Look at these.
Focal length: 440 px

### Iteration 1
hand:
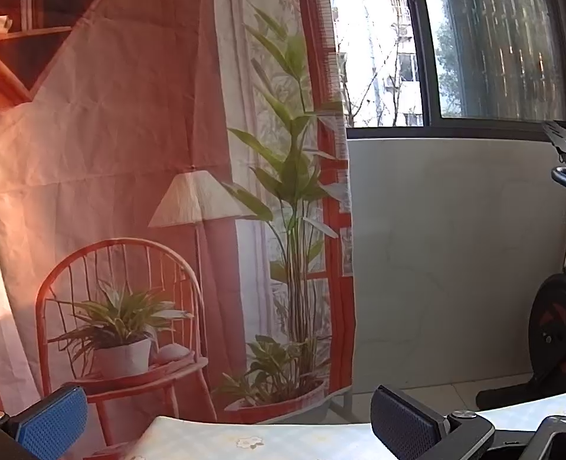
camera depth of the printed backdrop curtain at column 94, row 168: 83.4 cm

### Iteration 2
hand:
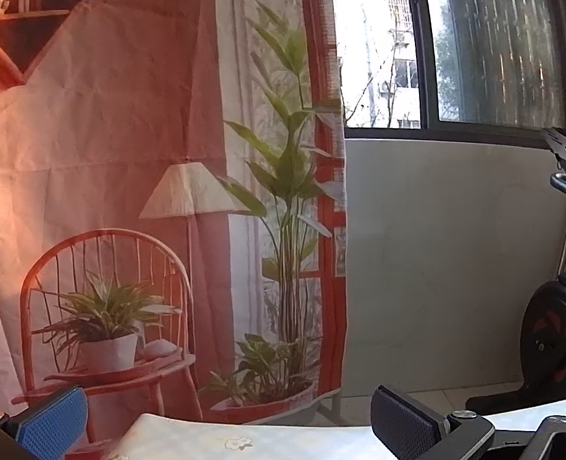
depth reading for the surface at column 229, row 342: 105.5 cm
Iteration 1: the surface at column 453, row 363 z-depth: 158.2 cm
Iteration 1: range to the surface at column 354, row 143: 145.3 cm

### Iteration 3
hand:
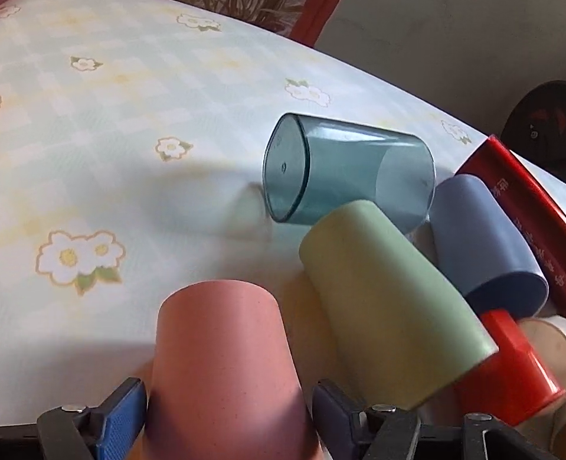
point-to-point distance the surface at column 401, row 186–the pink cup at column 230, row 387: 16.8 cm
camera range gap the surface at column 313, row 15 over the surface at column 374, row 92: 52.2 cm
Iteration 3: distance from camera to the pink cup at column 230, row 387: 11.8 cm
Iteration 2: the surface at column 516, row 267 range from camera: 150.9 cm

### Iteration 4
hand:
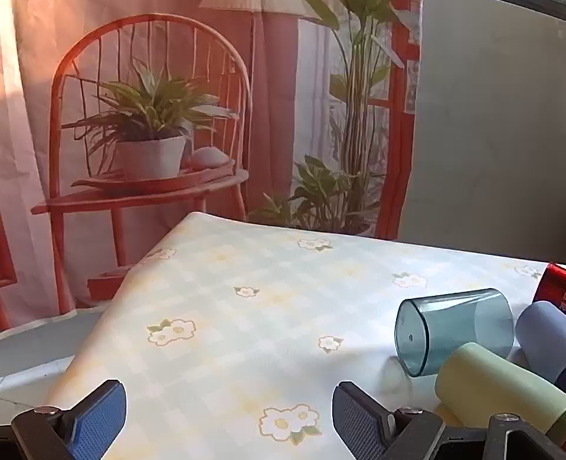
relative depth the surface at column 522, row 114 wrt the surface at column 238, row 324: 90.9 cm

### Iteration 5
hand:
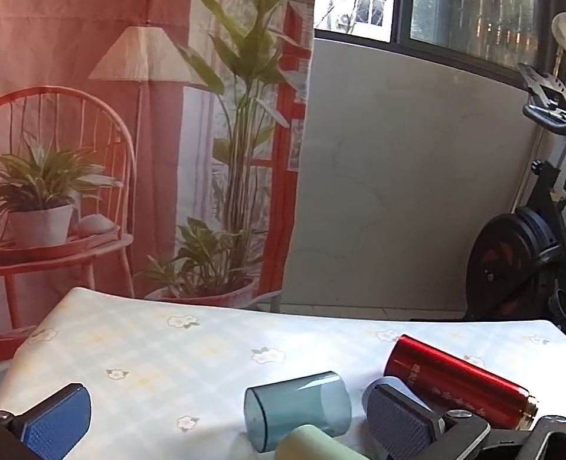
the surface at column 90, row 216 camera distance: 83.5 cm
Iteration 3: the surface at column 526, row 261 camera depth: 23.1 cm
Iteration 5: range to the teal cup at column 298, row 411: 36.4 cm
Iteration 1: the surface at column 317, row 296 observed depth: 119.3 cm
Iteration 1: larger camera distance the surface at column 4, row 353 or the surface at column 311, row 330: The surface at column 311, row 330
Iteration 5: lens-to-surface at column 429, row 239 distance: 159.9 cm
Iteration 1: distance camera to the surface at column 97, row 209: 84.5 cm
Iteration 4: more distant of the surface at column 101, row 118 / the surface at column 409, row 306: The surface at column 101, row 118
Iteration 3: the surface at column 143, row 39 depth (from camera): 33.3 cm
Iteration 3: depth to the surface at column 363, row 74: 45.0 cm
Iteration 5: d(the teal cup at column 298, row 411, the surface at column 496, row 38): 182.5 cm
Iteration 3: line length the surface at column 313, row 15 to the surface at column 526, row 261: 89.0 cm
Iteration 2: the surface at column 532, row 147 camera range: 145.7 cm
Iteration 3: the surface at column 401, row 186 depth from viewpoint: 24.6 cm
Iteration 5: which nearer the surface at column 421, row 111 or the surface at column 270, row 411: The surface at column 270, row 411
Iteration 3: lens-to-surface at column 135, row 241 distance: 21.3 cm
